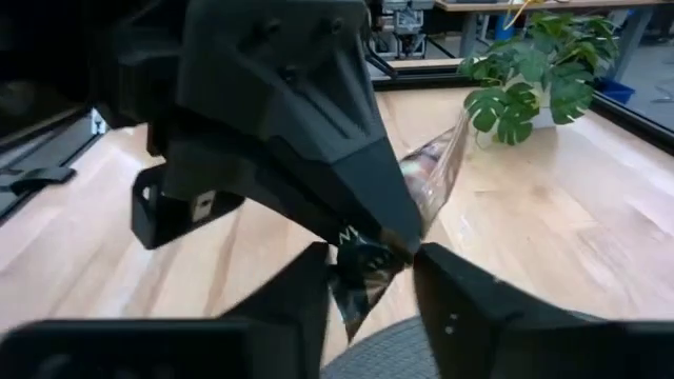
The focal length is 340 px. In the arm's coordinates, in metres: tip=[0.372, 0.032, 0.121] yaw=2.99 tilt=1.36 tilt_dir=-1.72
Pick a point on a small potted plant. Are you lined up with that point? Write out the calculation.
Small potted plant: at (537, 70)
Going straight down, the gripper lands at: (371, 248)
Offset right in the picture ≈ 0.216 m
Offset up in the picture ≈ 0.317 m
Picture right, in the arm's axes = (cos(yaw), sin(yaw)) = (cos(2.99), sin(2.99)) = (-0.989, 0.151)
Picture up, in the arm's axes = (-sin(yaw), cos(yaw)) = (-0.151, -0.989)
Move = offset right × picture right + offset up × picture up = 0.216 × (-0.989, 0.151) + 0.317 × (-0.151, -0.989) = (-0.261, -0.281) m
Goal = tip + move = (0.372, 0.032) + (-0.261, -0.281) = (0.111, -0.249) m
Distance to move = √((-0.261)² + (-0.281)²) = 0.384 m
Lined up (within 0.02 m)? 0.384 ≥ 0.02, so no
